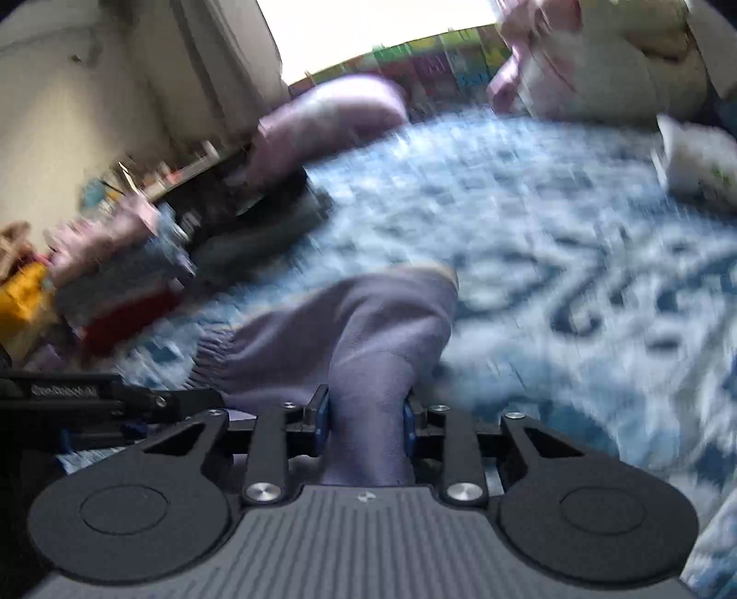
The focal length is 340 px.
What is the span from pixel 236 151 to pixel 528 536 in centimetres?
204.8

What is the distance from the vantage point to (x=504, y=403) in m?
0.183

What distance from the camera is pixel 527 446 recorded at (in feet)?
0.228

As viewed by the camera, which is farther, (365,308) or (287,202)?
(287,202)

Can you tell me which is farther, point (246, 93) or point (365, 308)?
point (246, 93)

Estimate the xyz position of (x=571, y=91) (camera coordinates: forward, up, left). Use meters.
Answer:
(0.593, 0.538, -0.506)

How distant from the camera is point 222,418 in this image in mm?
84

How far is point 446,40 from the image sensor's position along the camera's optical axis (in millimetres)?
1216

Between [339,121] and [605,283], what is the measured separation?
45.20 inches

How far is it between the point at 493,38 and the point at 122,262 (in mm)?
1708

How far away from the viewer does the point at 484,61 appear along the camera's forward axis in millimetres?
1247

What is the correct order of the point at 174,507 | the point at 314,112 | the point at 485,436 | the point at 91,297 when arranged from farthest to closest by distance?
the point at 314,112, the point at 91,297, the point at 485,436, the point at 174,507

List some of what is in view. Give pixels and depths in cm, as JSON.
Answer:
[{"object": "purple pillow", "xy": [332, 115], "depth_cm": 110.7}]

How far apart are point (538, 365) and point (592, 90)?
0.780 metres

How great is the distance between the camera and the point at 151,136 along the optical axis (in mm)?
1715

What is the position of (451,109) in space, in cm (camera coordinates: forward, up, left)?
(133.2, 91.8, -39.6)

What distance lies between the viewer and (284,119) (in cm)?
121.5

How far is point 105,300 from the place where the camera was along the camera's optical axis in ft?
1.450
